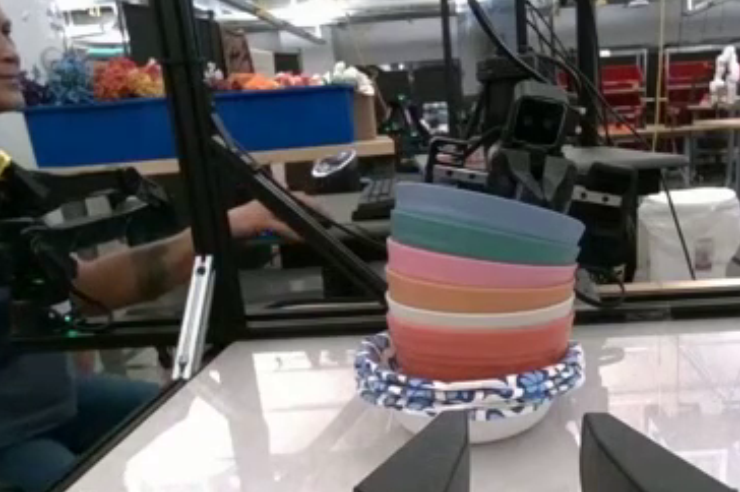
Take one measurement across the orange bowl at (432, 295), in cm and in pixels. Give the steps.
True size ≈ 13.5 cm
Edges: (390, 287), (562, 301)
Size in the image = √((562 - 390)² + (301 - 287)²) = 173 px
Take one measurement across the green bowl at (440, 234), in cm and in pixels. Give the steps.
True size ≈ 14.1 cm
Edges: (392, 224), (571, 263)
Size in the image = √((571 - 392)² + (263 - 224)²) = 183 px
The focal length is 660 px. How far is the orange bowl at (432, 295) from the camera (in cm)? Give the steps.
Distance from the camera = focal length · true size / size in the image = 660 · 13.5 / 173 = 51.5 cm
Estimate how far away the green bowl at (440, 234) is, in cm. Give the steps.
Distance from the camera = focal length · true size / size in the image = 660 · 14.1 / 183 = 50.9 cm
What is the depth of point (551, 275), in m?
0.51
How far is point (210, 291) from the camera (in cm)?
76.7
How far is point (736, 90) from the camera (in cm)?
492.1
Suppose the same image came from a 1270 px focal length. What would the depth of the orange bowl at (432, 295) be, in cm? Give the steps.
Distance from the camera = focal length · true size / size in the image = 1270 · 13.5 / 173 = 99.1 cm
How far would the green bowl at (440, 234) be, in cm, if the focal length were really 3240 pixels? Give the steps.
Distance from the camera = focal length · true size / size in the image = 3240 · 14.1 / 183 = 249.6 cm
